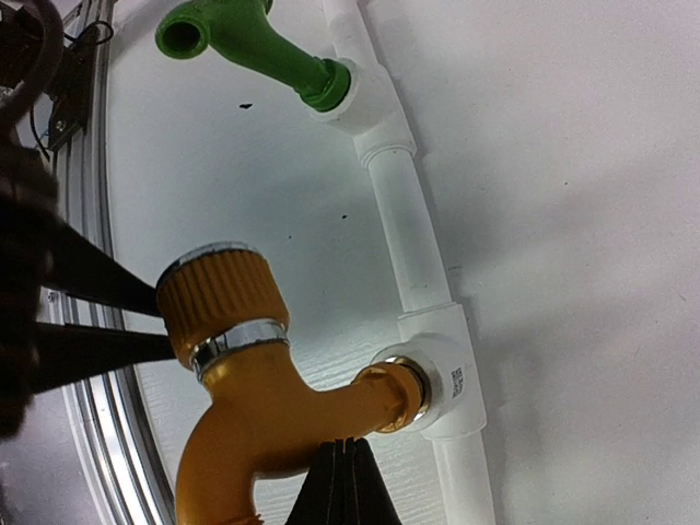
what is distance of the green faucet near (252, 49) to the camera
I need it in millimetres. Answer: 137
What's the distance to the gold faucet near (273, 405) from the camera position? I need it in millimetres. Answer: 90
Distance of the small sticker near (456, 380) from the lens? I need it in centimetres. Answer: 15.5
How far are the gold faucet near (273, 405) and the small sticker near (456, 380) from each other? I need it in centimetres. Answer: 9.5
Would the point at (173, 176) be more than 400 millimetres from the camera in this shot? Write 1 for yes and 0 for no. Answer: 0
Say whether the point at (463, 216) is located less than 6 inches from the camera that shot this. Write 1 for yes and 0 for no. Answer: 0
